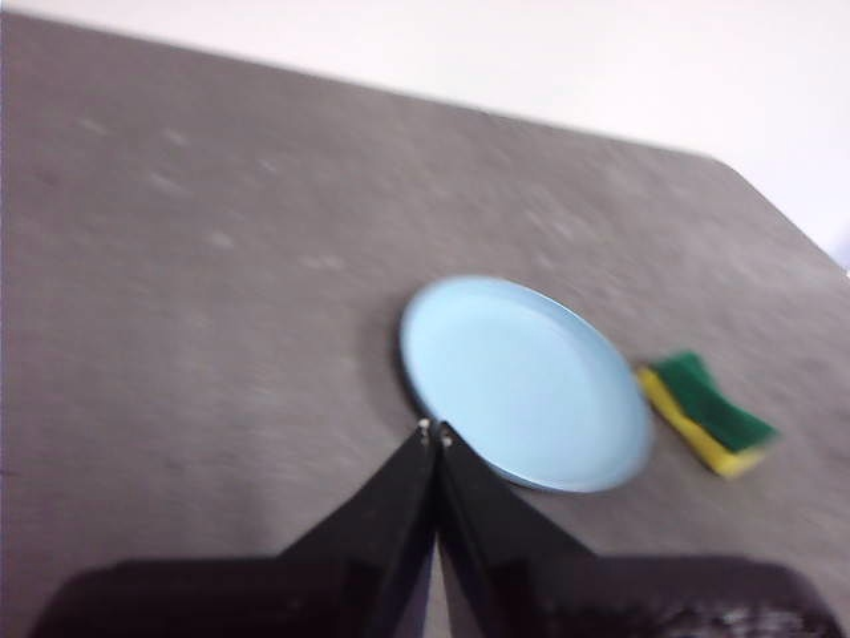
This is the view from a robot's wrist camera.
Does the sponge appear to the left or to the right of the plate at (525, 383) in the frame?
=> Right.
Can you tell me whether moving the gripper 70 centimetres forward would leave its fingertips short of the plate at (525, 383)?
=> No.
